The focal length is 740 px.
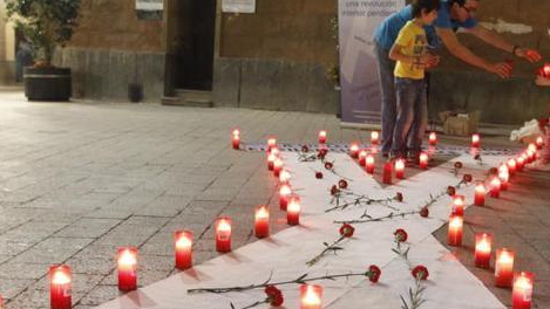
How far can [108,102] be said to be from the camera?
14759mm

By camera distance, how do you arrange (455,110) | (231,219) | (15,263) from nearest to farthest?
(15,263), (231,219), (455,110)

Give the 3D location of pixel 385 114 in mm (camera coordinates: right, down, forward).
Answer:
(1154, -422, 7705)

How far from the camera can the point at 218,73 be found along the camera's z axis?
14360 millimetres

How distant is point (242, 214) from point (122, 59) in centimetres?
1073

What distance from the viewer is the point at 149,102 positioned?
1481 centimetres

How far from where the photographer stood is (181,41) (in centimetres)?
1504

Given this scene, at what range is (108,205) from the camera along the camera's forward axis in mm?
4973

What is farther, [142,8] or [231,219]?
[142,8]

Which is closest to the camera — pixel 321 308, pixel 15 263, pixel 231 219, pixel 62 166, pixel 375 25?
pixel 321 308

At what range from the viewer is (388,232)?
4429 millimetres

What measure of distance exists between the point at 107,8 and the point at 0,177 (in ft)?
31.3

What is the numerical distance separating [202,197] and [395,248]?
1799mm

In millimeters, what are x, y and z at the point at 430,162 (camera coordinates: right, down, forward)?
(1634, 79, 7668)

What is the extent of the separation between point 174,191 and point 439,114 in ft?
27.2

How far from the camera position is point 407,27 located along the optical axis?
23.0 ft

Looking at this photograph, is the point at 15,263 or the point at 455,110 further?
the point at 455,110

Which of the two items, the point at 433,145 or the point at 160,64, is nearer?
the point at 433,145

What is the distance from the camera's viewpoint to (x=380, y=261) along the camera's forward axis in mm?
3766

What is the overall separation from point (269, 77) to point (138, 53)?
2.69m

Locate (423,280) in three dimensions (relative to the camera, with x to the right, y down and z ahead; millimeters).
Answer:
(694, 587, 3387)

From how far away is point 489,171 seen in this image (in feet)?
23.5

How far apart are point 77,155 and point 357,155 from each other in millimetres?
2828
